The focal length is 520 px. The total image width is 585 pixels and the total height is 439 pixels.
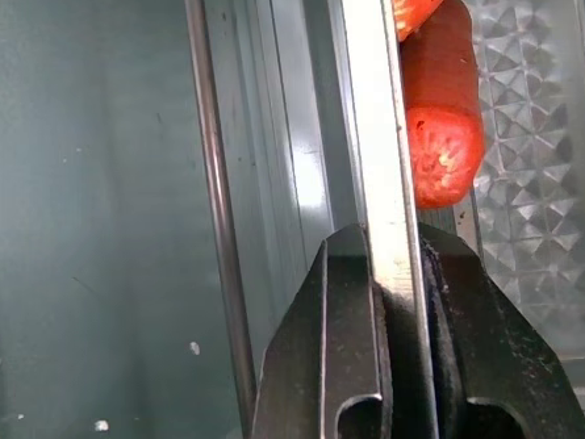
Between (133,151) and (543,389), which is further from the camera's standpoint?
(133,151)

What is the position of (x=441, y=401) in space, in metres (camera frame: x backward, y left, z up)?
(-0.066, -0.019, -0.023)

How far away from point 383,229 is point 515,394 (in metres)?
0.027

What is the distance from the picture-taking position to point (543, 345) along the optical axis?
0.213 feet

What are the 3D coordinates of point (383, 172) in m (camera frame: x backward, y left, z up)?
(-0.074, -0.013, 0.007)

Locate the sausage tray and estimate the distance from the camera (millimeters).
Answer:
(379,101), 75 millimeters

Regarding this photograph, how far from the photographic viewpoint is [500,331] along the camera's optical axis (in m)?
0.065

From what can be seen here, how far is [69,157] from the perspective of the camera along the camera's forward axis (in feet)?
0.622

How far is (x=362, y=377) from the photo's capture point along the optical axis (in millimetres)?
61

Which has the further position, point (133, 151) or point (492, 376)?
point (133, 151)

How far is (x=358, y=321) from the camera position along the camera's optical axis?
6.8 cm

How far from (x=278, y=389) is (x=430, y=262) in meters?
0.030

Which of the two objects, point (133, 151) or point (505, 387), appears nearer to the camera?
point (505, 387)

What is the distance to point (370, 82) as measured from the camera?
75 mm

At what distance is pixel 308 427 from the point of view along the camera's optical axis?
5.7cm

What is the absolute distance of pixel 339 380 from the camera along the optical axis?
0.061 meters

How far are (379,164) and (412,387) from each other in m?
0.031
